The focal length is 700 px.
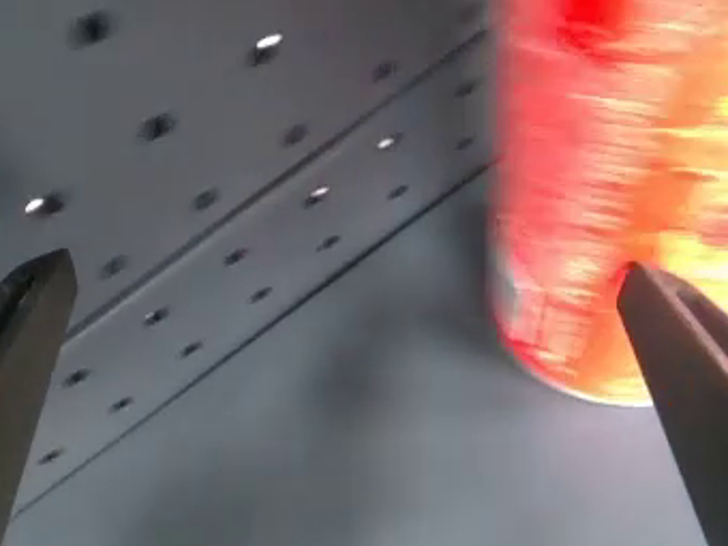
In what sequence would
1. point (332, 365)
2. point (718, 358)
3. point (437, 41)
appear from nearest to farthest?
1. point (718, 358)
2. point (437, 41)
3. point (332, 365)

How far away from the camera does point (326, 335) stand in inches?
8.21

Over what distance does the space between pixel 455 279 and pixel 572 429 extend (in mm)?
54

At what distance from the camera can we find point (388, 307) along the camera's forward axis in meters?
0.210

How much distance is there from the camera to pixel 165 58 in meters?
0.123

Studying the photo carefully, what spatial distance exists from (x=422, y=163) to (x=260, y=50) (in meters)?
0.074

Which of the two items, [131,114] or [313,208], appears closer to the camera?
[131,114]

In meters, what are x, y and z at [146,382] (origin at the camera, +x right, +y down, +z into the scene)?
(-0.060, 0.030, 0.188)

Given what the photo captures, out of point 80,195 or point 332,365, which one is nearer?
point 80,195

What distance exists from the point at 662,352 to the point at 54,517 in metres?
0.167

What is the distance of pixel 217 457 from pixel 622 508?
0.108 meters

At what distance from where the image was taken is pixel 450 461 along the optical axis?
18.9 centimetres

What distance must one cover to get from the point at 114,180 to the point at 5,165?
0.022 metres

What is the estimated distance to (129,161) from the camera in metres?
0.133

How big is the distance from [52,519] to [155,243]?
9.8 cm

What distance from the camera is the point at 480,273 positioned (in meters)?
0.213

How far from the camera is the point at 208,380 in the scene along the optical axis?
0.206m

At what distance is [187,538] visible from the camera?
0.613 feet

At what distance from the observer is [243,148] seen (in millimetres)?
150

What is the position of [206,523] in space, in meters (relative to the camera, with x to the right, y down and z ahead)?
(-0.044, 0.070, 0.188)

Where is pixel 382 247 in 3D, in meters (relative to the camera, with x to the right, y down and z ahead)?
(0.005, -0.008, 0.218)

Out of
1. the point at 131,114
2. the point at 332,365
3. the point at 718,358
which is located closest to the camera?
the point at 718,358

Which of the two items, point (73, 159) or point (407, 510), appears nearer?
point (73, 159)
